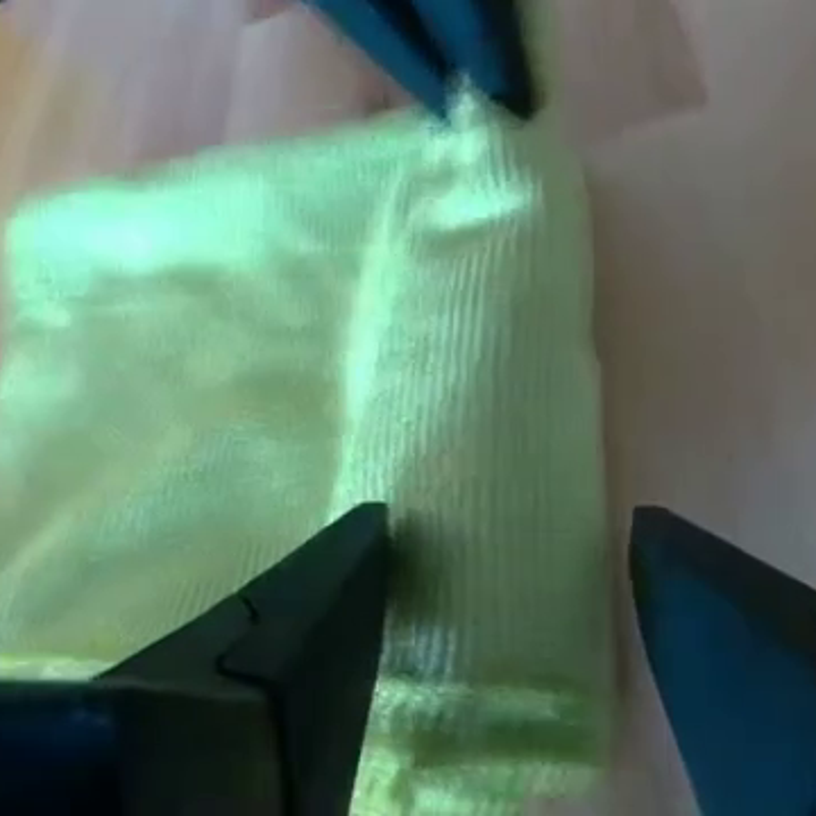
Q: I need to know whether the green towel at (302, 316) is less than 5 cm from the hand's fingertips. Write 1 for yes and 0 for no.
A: 0
